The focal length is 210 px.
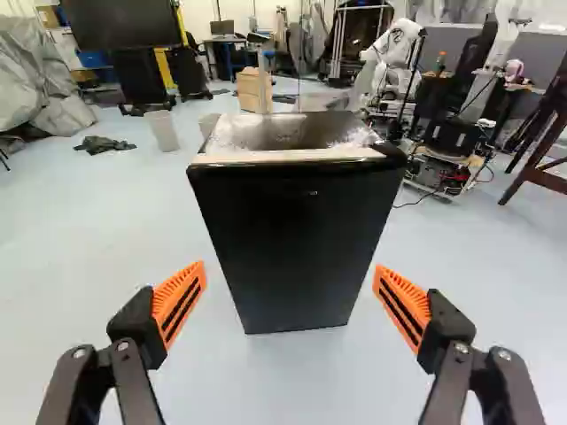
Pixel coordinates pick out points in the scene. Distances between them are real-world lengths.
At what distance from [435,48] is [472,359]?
148.69 inches

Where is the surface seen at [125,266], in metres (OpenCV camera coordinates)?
(-0.986, 0.267, 1.237)

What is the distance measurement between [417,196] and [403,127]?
2.777 feet

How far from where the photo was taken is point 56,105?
2.841 metres

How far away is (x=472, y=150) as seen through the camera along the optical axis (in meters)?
1.385

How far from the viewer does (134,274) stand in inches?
46.99

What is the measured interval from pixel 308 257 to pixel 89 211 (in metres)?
1.938

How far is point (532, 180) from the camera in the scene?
1.452 metres

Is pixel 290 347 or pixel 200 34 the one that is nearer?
pixel 290 347

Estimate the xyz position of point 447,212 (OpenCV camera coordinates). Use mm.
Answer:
(1191, -67, 1615)

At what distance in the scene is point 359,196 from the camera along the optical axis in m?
0.496

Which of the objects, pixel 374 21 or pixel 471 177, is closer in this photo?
pixel 471 177

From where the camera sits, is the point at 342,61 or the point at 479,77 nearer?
the point at 479,77

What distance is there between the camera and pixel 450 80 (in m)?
2.113

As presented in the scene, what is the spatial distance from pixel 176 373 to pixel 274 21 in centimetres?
961.9

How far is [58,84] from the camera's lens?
111.38 inches

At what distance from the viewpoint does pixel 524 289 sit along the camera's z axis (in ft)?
3.633

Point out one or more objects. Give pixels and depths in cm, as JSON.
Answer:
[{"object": "fridge", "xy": [297, 239], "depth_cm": 57.1}]
